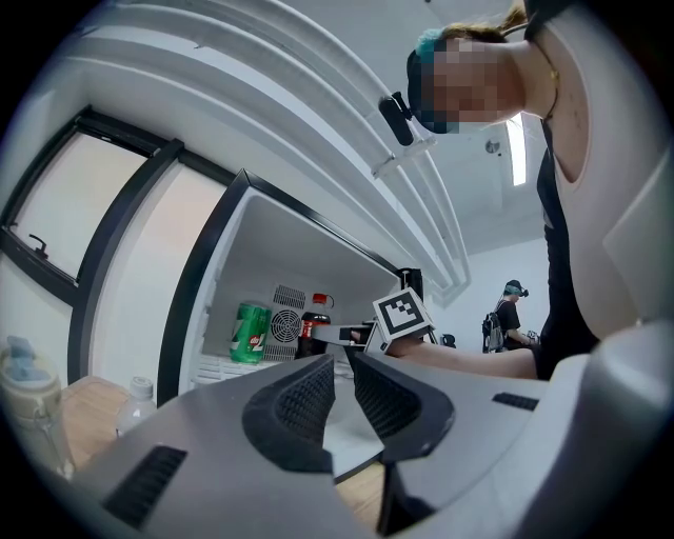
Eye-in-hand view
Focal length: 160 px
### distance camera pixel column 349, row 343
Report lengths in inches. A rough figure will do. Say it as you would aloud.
Nine inches

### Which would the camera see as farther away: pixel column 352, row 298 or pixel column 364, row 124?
Pixel column 364, row 124

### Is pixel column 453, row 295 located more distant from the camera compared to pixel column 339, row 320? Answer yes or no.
Yes

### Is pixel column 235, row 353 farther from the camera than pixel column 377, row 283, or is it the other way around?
Pixel column 377, row 283

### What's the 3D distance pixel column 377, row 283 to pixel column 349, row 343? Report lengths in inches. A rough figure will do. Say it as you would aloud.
Eight inches

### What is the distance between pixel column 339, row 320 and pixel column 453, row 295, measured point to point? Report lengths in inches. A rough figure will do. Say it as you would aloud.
One hundred eight inches

